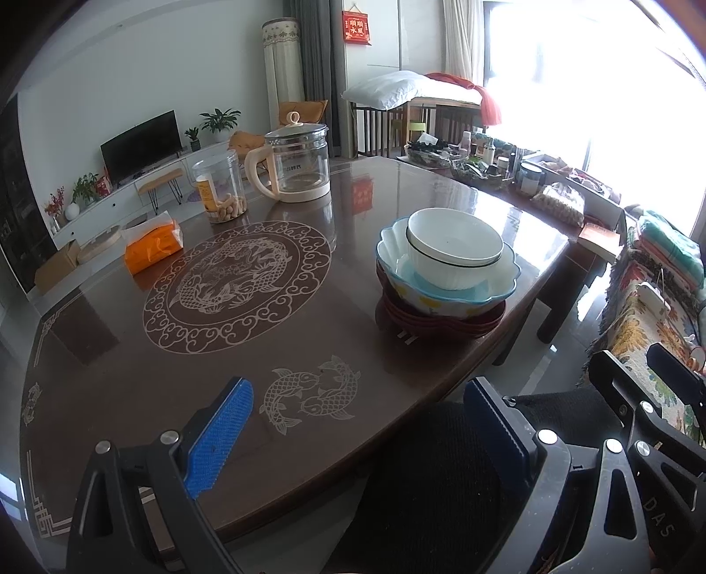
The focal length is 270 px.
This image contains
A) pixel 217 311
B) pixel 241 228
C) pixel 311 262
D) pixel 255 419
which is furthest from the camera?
pixel 241 228

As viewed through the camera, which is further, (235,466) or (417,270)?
(417,270)

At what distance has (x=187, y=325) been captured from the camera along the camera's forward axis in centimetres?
34.9

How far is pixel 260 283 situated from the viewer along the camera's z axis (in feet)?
1.34

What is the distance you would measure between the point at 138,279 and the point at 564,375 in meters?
1.33

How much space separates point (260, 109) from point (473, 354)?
3168mm

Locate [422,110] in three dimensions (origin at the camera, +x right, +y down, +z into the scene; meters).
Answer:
(0.737, -2.162, 2.412)

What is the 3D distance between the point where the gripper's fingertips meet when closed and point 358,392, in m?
0.16

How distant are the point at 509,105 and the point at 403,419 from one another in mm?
3534

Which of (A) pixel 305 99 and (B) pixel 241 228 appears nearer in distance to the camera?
(B) pixel 241 228

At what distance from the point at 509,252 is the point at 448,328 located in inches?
5.09

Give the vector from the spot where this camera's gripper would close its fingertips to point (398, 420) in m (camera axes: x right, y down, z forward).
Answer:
(0.042, 0.082, 0.124)

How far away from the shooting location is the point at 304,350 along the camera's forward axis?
0.32 metres

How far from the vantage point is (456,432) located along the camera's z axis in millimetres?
204

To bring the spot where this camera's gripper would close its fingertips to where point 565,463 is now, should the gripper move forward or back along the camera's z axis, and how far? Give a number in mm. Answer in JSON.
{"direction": "back", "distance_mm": 80}

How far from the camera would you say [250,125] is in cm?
231.4

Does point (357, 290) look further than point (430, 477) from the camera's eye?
Yes

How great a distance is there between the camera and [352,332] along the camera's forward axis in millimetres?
335

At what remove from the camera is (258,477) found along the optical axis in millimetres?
210

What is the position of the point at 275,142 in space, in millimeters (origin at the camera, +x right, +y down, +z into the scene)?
(-182, -360, 510)

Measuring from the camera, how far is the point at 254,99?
2159 mm

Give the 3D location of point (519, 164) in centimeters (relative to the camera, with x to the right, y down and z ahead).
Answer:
(65.6, -56.2, 84.8)

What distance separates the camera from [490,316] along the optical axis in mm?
277

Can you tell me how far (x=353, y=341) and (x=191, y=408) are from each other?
215 mm

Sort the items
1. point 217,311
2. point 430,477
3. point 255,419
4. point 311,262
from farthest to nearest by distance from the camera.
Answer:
point 311,262
point 217,311
point 255,419
point 430,477

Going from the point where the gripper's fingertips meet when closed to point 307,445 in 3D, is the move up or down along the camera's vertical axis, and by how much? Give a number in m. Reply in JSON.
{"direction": "down", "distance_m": 0.103}

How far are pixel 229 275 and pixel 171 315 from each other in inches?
4.81
